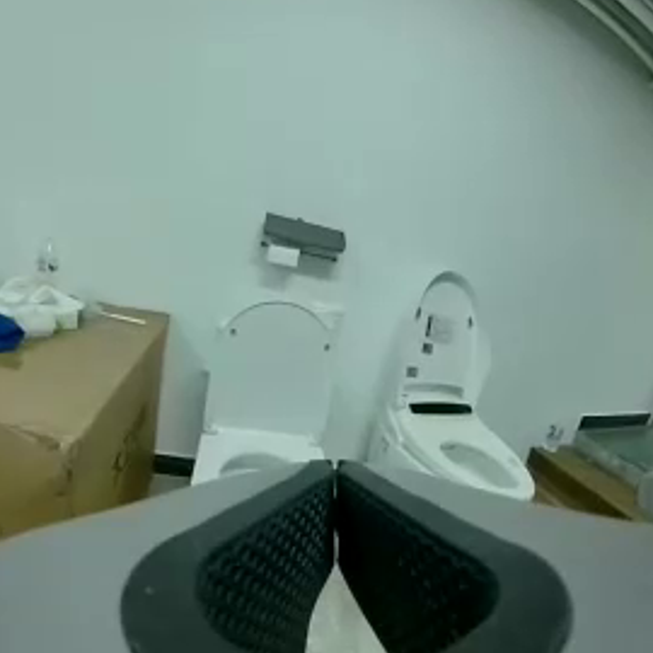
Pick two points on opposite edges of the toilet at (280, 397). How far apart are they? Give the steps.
True span ≈ 35.4 cm
Edge pixels: (208, 385), (327, 406)
Span in pixels = √((327 − 208)² + (406 − 385)²) = 121 px
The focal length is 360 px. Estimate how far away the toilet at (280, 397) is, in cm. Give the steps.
Depth = focal length × true span / span in pixels = 360 × 35.4 / 121 = 105.3 cm
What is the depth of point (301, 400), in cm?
104.8
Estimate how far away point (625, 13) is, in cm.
134.0
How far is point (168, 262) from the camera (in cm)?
119.1
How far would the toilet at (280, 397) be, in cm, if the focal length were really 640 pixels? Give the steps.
Depth = focal length × true span / span in pixels = 640 × 35.4 / 121 = 187.2 cm
